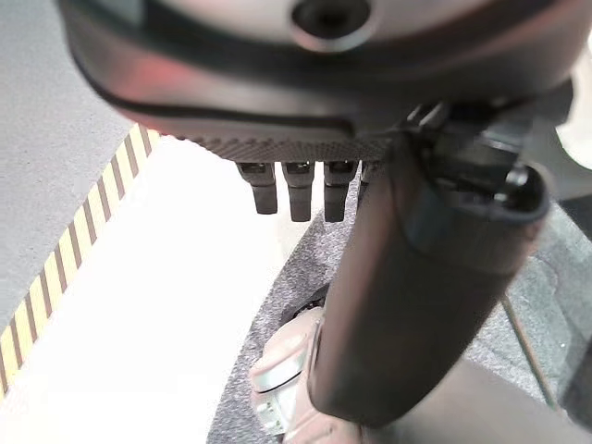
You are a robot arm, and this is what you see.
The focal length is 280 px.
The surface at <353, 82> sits 4.9 centimetres from the camera.
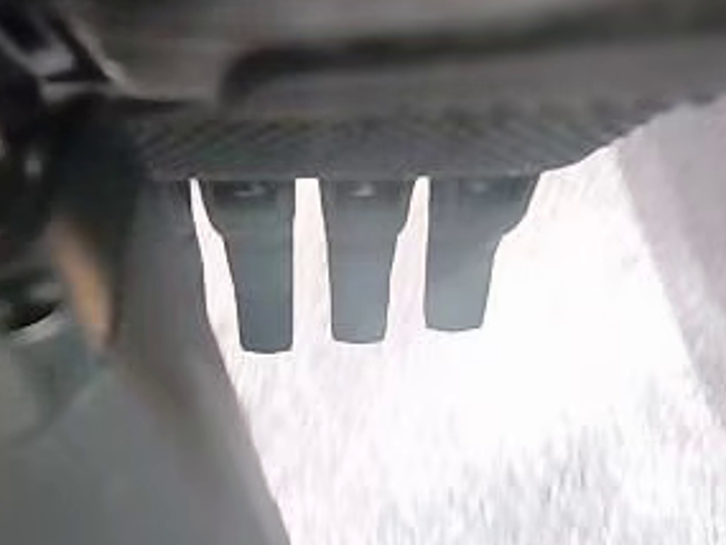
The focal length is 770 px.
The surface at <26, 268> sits 5.3 centimetres from the camera.
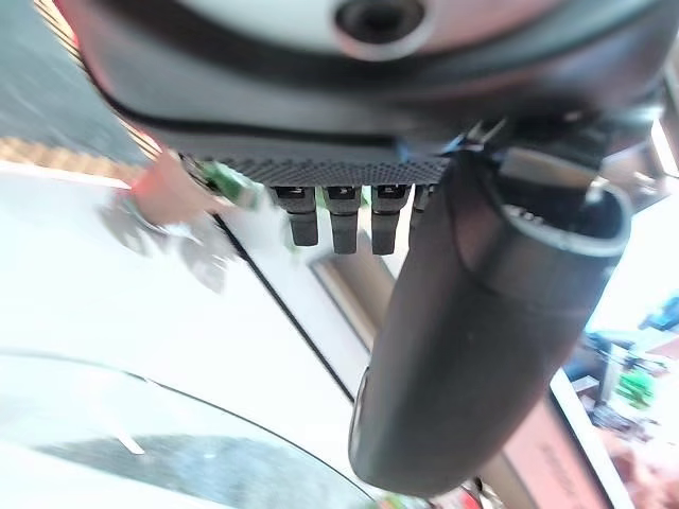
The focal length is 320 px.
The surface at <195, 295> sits 107.5 centimetres from the camera.
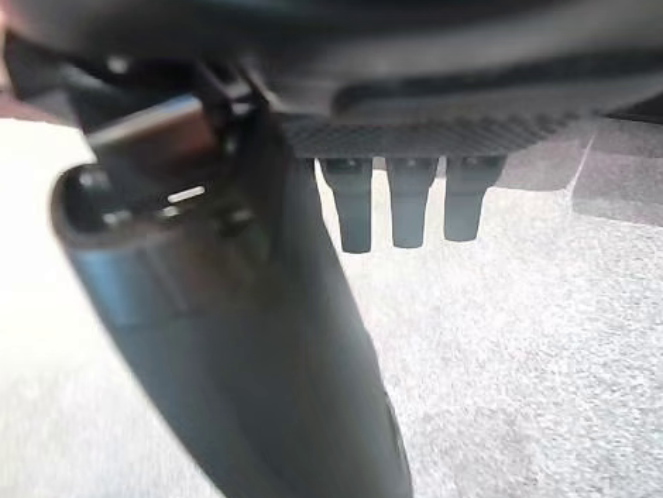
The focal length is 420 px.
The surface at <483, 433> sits 47.8 centimetres from the camera.
